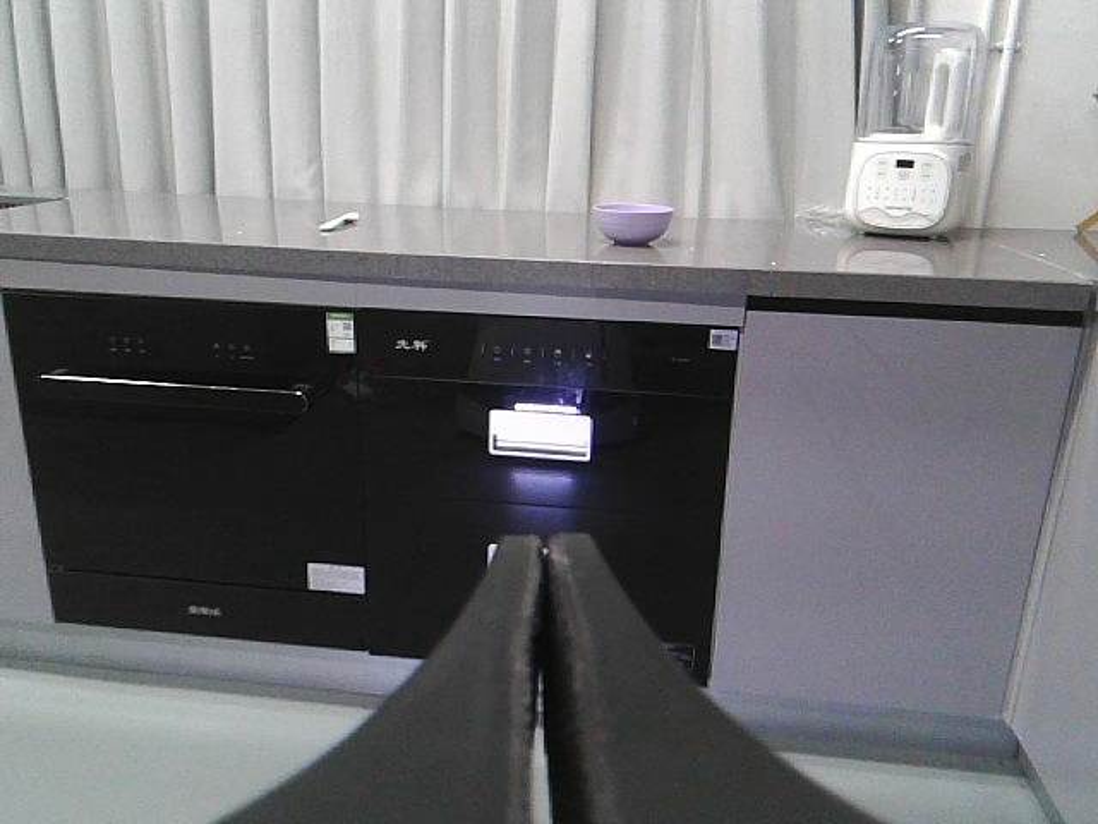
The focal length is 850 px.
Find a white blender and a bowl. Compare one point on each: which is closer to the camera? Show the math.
White blender: at (920, 93), depth ≈ 151.6 cm
Bowl: at (630, 224), depth ≈ 133.7 cm
Comparison: 133.7 < 151.6
Answer: bowl
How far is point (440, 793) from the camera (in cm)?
6.1
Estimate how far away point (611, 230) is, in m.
1.358
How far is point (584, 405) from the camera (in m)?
1.301
